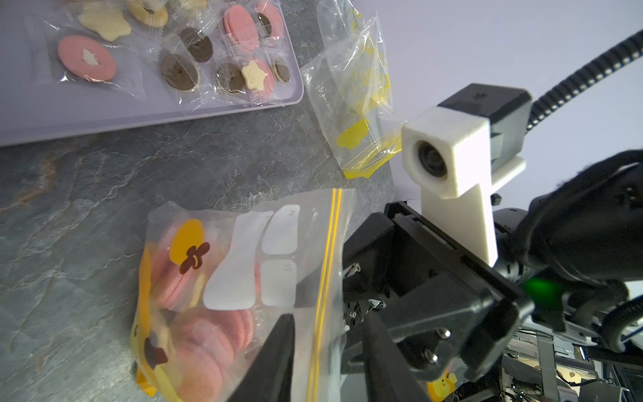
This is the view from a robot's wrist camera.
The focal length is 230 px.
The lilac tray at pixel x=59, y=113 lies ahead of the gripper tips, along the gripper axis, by 109 millimeters.
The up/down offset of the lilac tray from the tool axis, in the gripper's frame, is 65 millimeters up.
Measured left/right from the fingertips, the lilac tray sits 191 millimeters left.
